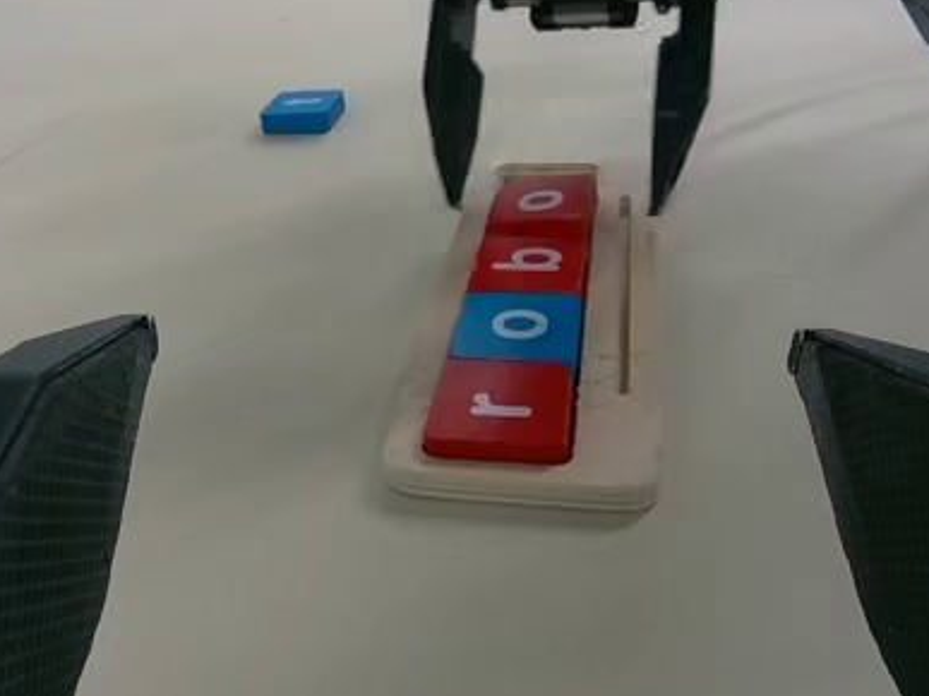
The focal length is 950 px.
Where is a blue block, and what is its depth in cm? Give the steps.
Pixel: (500, 327)
Edge pixels: (460, 324), (580, 331)
Span in the image = sqrt((580 - 460)^2 + (331 - 324)^2) = 120 px
Real span: about 3.2 cm
Depth = focal length * real span / span in the image = 950 * 3.2 / 120 = 25.3 cm
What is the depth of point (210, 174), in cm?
41.0
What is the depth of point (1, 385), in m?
0.075
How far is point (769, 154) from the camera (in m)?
0.360
